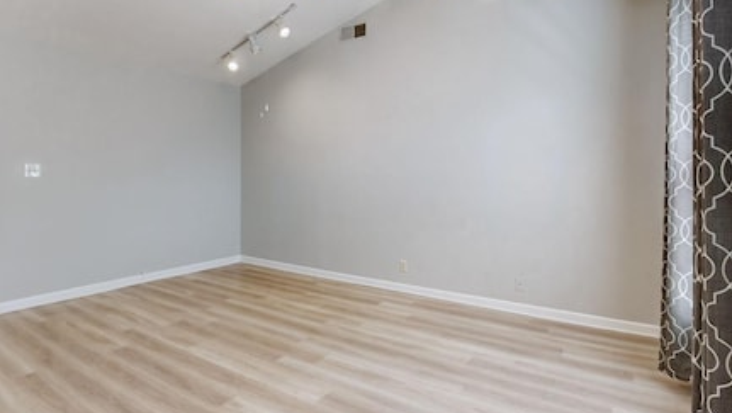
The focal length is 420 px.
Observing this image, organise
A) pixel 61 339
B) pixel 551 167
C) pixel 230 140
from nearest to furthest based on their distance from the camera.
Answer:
pixel 61 339 → pixel 551 167 → pixel 230 140

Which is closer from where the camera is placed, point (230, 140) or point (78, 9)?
point (78, 9)

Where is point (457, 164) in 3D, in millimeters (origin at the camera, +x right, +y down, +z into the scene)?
(863, -400, 3974)

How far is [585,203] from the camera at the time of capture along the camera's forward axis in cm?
344

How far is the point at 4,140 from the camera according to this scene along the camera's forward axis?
3.51m

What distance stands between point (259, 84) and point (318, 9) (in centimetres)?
155

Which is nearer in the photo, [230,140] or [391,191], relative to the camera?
[391,191]

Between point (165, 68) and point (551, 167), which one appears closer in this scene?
point (551, 167)

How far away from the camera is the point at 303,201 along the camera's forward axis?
5047 mm

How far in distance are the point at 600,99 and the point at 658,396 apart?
2.15m

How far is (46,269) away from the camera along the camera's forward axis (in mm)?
3815

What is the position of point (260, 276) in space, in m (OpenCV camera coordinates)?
(-1.28, 0.84, 4.96)

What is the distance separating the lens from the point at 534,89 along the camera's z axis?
141 inches

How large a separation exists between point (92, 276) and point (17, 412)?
7.76ft

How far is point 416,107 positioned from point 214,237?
3.12m

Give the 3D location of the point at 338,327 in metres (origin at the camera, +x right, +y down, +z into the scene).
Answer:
(-0.22, 0.98, 3.35)

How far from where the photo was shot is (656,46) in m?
3.16

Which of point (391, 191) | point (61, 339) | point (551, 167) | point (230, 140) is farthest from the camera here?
point (230, 140)

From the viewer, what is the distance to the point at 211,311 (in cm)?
366

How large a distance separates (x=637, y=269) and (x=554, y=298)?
0.65 m

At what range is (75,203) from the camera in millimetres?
4035

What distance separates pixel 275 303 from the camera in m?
3.93

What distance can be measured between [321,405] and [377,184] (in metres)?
2.64
